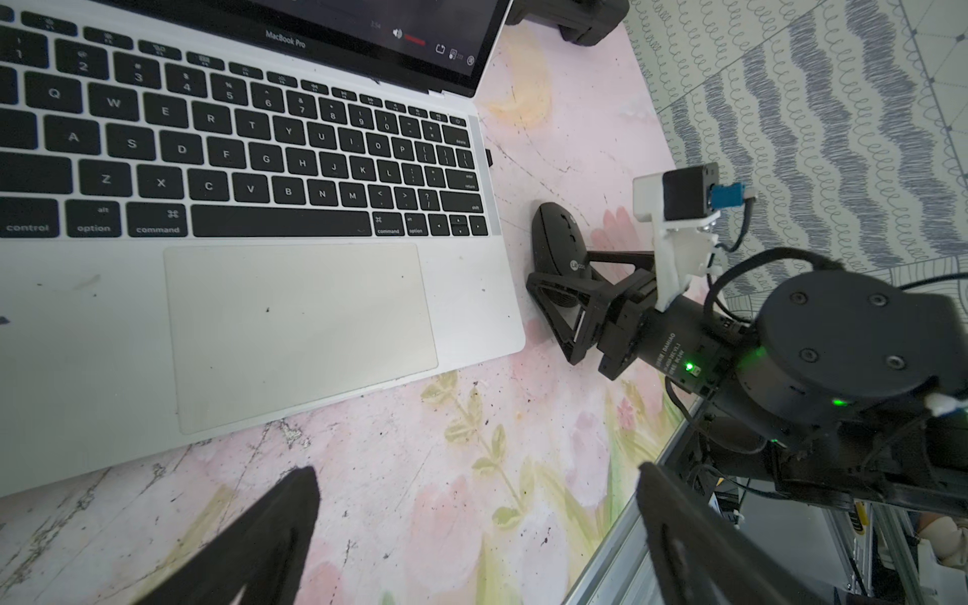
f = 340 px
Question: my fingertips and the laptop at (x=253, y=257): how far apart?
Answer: 16.7 centimetres

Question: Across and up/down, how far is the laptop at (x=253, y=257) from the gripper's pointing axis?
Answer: left: 12.2 centimetres / up: 2.1 centimetres

